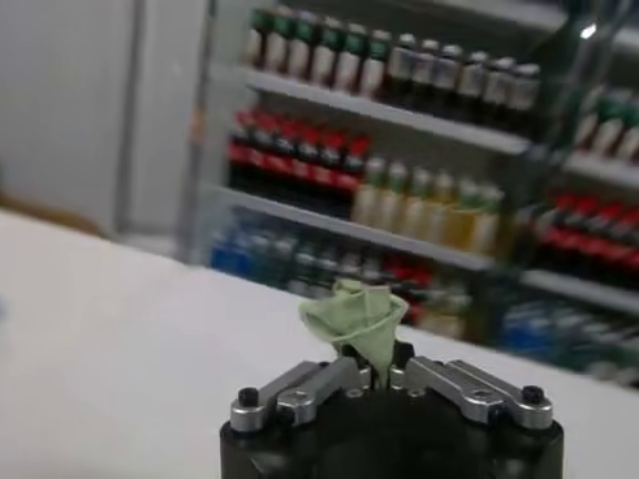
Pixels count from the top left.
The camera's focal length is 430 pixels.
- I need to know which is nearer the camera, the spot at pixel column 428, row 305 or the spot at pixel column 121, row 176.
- The spot at pixel column 428, row 305.
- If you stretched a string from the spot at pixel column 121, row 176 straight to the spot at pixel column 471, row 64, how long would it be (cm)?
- 163 cm.
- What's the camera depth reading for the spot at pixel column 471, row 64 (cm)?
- 120 cm.
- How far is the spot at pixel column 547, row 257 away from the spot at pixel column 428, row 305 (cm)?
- 39 cm.
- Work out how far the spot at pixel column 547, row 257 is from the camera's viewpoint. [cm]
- 126 cm.
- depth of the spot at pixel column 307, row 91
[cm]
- 125 cm.
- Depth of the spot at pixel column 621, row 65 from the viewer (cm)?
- 131 cm.
